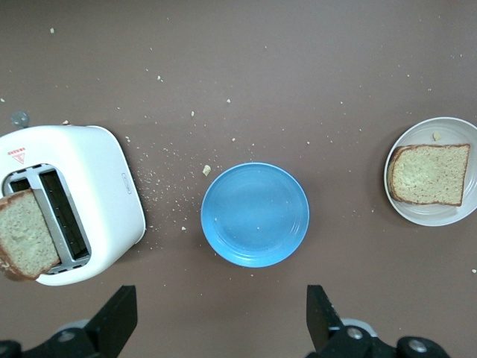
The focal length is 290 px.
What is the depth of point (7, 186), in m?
0.38
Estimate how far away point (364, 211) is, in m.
0.55
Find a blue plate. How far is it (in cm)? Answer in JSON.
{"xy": [256, 210], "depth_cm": 54.4}
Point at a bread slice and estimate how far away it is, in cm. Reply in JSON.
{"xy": [28, 253], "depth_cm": 35.6}
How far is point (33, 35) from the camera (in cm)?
50.2
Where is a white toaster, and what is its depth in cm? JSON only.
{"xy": [73, 165], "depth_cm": 38.0}
